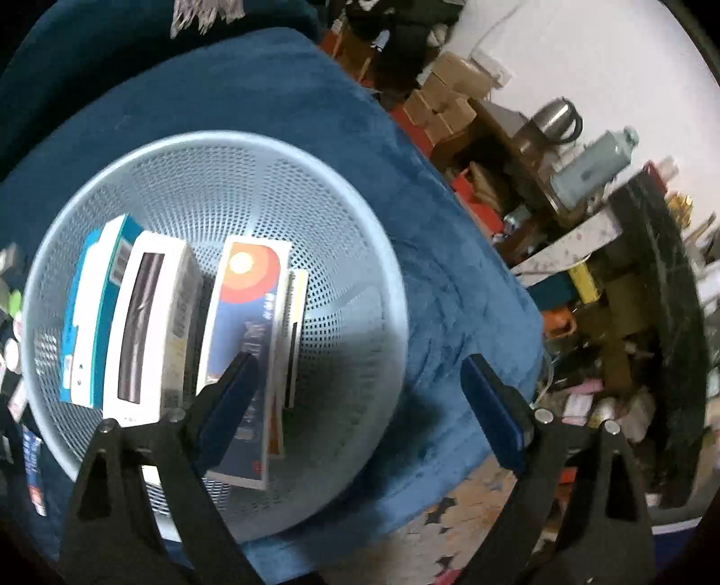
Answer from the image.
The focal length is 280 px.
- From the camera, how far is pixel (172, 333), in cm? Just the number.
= 11.8
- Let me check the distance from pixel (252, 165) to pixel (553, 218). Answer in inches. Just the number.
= 35.0
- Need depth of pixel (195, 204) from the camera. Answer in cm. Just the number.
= 18.0
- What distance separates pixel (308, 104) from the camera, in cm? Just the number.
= 32.0
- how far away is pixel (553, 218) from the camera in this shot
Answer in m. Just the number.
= 0.702
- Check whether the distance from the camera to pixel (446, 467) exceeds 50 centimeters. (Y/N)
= N.
